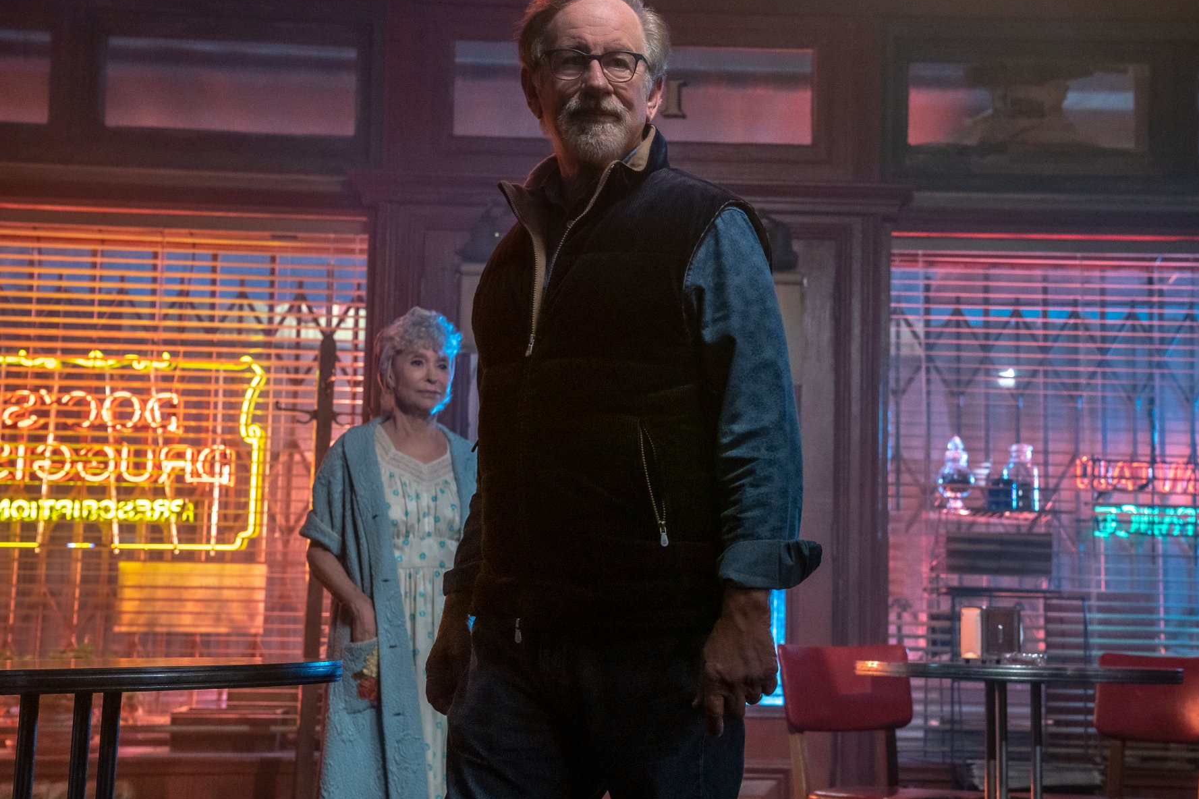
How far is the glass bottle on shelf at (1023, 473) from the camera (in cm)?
524.6
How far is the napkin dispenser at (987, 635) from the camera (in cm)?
400.8
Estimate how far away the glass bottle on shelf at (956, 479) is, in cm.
524.6
